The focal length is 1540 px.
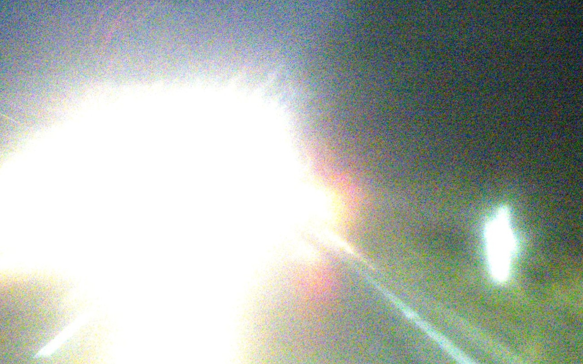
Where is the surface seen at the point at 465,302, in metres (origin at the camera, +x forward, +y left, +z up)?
(16.72, -1.88, -1.30)

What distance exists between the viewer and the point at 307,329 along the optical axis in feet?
48.8

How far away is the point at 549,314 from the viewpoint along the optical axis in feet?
43.6

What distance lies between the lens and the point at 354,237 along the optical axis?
29665 millimetres

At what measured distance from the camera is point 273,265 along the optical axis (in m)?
29.9

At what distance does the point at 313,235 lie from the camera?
2972 cm

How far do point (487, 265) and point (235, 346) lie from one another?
13.9ft

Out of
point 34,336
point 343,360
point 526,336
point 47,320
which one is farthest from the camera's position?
point 47,320

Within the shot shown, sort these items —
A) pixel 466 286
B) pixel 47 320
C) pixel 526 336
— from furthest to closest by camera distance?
1. pixel 466 286
2. pixel 47 320
3. pixel 526 336

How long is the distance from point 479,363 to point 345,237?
17.5 m

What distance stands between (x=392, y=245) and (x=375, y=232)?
13.8 ft

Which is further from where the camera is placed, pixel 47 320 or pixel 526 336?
pixel 47 320

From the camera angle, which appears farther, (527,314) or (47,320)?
(47,320)

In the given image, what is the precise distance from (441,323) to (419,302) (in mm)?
2046

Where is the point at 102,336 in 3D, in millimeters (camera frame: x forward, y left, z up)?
(13954, 1715, -1389)

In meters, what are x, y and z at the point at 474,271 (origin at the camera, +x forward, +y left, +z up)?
(16.70, -1.98, -0.96)

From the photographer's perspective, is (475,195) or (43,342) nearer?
(43,342)

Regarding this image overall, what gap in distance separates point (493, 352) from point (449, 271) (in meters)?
5.28

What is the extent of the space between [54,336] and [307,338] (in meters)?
2.28

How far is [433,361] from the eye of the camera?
491 inches

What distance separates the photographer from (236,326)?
14.9m

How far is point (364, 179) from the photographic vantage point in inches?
1174

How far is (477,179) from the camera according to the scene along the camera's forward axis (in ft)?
54.5
